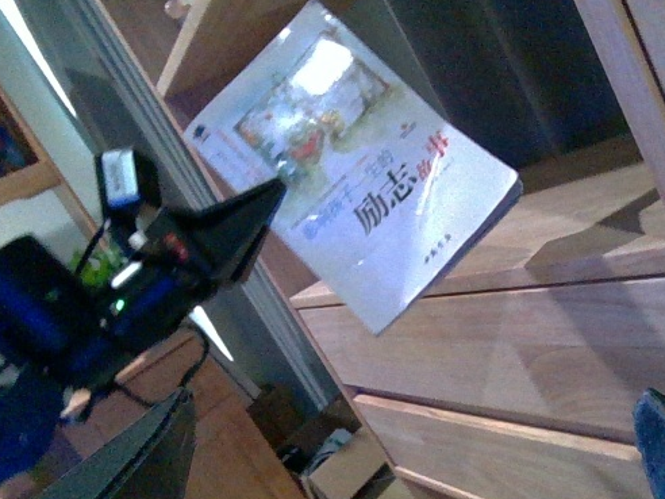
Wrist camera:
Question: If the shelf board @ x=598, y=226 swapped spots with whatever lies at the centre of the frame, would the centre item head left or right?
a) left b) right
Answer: b

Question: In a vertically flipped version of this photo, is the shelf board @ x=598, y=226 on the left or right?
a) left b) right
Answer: b

